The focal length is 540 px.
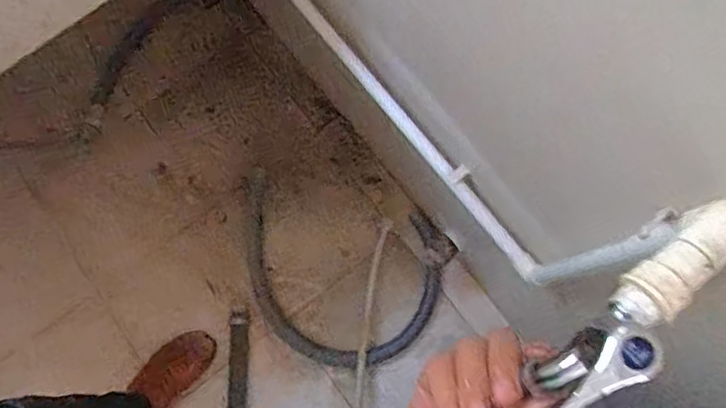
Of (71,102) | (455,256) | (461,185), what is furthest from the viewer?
(71,102)

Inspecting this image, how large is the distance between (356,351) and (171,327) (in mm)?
395

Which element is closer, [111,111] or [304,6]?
[304,6]

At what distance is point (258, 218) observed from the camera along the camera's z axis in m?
1.232

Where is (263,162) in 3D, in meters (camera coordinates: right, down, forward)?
(-0.226, -0.095, 1.244)

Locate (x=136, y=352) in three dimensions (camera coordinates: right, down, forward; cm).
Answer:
(-46.8, 30.7, 112.3)

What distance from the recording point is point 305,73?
121.3 centimetres

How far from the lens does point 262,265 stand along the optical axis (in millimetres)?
1194

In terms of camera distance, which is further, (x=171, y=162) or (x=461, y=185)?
(x=171, y=162)

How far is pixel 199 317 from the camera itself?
3.802 feet

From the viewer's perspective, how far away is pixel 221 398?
3.700 feet

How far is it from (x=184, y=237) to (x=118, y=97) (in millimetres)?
346

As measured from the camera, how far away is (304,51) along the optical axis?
120.0 centimetres

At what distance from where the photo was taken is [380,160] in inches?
46.87

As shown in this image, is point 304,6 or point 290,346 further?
point 290,346

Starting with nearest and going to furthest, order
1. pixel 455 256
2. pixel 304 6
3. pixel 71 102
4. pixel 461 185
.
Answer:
pixel 461 185, pixel 304 6, pixel 455 256, pixel 71 102

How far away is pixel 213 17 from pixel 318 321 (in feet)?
2.235

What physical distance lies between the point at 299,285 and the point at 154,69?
0.577 m

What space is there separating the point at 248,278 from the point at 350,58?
60.1cm

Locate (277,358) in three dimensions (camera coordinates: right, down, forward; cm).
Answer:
(-17.8, 32.2, 113.5)

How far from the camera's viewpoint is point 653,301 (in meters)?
0.282

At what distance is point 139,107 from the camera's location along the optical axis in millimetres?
1230

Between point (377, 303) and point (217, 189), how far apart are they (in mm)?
449
